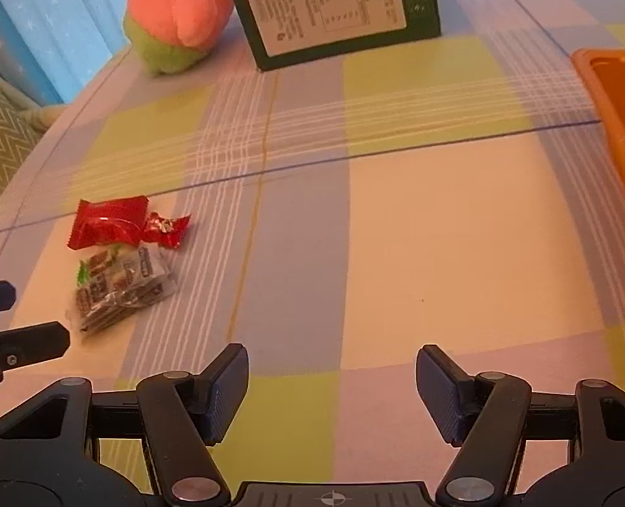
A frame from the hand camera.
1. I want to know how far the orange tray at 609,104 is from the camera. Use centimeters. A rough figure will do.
23 cm
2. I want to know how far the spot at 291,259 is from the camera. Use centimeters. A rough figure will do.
31 cm
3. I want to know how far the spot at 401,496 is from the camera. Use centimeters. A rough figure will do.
6 cm
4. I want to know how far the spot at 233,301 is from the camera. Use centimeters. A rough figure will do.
30 cm
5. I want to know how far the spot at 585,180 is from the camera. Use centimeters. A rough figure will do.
28 cm
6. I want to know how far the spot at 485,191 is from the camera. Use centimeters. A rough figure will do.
30 cm
